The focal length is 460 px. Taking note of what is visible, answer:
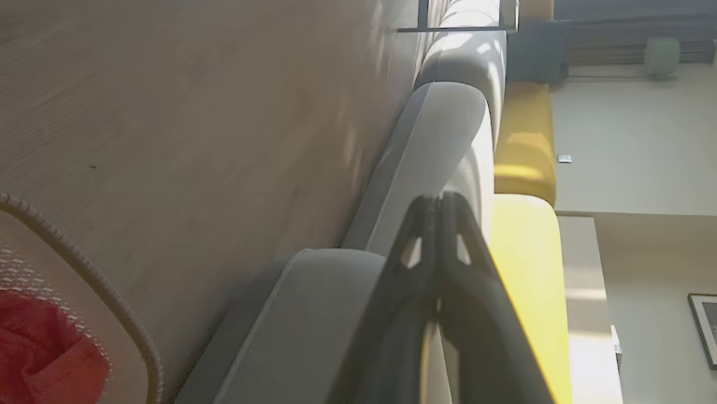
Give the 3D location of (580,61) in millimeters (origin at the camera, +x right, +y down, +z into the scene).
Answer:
(1856, -1184, 3492)

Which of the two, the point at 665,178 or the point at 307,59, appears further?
the point at 665,178

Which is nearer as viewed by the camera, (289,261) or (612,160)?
(289,261)

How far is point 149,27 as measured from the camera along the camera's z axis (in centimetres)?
64.7

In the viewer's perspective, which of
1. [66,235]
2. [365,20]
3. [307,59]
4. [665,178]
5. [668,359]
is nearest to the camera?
[66,235]

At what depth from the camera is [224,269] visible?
83.7 centimetres

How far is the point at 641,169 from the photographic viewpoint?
2.438m

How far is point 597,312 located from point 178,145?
191.4 centimetres

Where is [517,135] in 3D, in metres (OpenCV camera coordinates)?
(0.832, -0.352, 2.301)

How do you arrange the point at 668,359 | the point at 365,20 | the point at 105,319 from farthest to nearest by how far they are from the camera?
the point at 668,359 > the point at 365,20 > the point at 105,319

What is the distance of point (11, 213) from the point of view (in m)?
0.365

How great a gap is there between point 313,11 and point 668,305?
2243 millimetres

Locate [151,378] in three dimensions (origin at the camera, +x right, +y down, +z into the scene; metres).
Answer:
(-0.189, 0.162, 0.487)

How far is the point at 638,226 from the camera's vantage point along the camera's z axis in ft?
7.419

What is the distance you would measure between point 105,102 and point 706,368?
245.4 centimetres

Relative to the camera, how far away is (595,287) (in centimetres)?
203.9

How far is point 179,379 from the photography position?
2.473 feet

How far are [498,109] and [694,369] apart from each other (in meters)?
1.501

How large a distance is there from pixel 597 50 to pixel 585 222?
1.924 meters

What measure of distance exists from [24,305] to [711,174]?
2.989 metres

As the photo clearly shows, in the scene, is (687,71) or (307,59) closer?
(307,59)

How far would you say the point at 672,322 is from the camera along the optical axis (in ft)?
6.880

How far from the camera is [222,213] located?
816 millimetres
